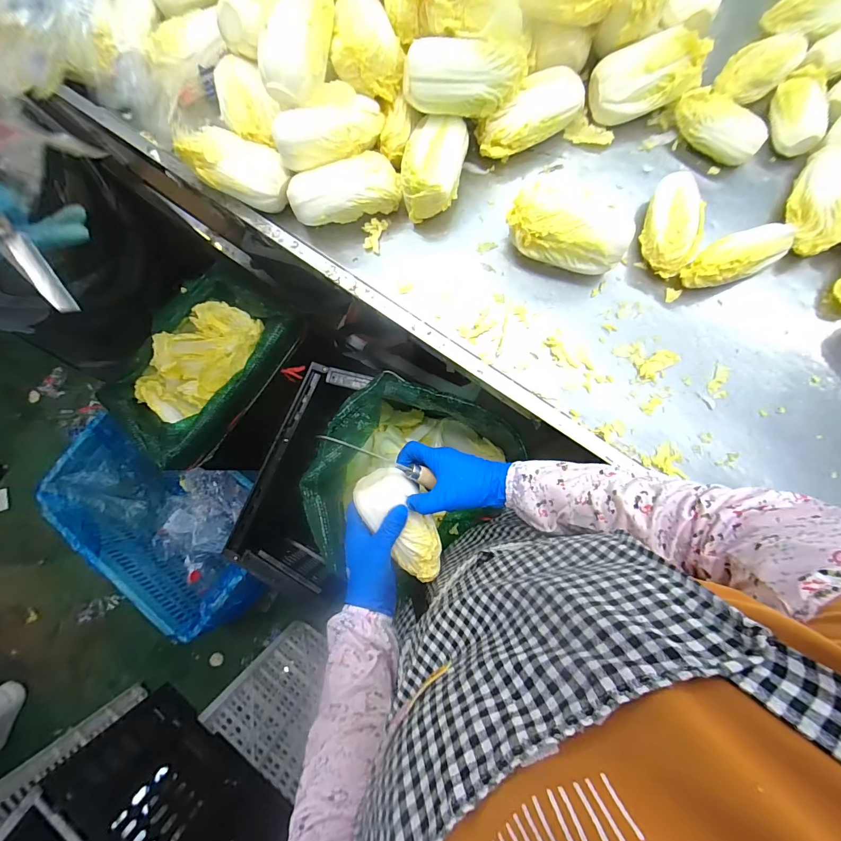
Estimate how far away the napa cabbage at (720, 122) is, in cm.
49.3
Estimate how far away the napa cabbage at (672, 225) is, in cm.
47.8
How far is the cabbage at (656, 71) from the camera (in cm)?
48.6
